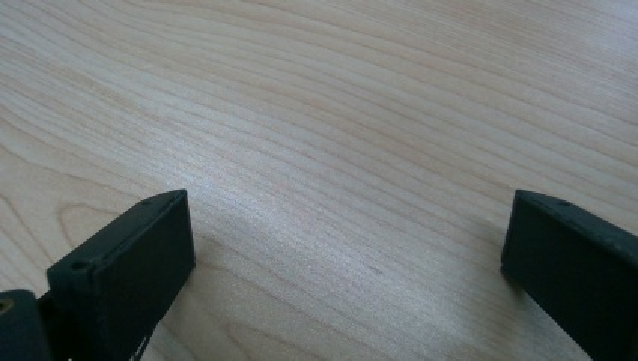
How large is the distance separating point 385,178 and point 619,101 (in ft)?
0.320

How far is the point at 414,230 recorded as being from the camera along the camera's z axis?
0.102 m

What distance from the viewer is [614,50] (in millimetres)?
136

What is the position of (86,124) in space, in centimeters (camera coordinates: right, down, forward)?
(-8.6, -2.1, 12.1)

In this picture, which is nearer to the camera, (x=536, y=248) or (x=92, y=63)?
(x=536, y=248)

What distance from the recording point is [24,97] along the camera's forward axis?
12.7 centimetres

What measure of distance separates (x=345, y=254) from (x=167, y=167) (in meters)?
0.067

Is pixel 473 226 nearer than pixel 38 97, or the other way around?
pixel 473 226

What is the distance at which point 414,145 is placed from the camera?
0.116 m

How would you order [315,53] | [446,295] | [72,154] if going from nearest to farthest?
[446,295] → [72,154] → [315,53]

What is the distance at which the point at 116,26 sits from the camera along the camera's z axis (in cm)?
14.4

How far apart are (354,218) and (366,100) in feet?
0.158

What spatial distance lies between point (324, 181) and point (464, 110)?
0.199ft

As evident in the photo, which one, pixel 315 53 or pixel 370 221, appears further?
pixel 315 53

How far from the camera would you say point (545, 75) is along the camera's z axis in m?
0.130

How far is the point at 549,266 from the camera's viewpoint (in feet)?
0.227

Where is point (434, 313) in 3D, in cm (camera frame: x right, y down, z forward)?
(3.2, 3.7, 9.1)

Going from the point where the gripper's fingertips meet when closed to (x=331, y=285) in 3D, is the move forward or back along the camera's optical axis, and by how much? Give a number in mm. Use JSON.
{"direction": "back", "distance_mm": 18}

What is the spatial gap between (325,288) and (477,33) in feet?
0.410

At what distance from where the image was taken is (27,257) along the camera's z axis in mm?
98

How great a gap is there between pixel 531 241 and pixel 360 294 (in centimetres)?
4.5

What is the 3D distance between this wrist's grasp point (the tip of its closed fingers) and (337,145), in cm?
1.9

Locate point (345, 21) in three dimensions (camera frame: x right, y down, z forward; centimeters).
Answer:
(1.2, -7.0, 14.5)

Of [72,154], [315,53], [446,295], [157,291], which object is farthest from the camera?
[315,53]

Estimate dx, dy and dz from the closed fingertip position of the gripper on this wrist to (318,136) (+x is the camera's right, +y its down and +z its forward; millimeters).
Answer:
(-9, -22, 5)

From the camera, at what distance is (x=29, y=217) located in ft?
0.342

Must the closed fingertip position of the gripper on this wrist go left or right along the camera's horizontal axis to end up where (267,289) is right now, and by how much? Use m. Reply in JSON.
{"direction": "left", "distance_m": 0.024}
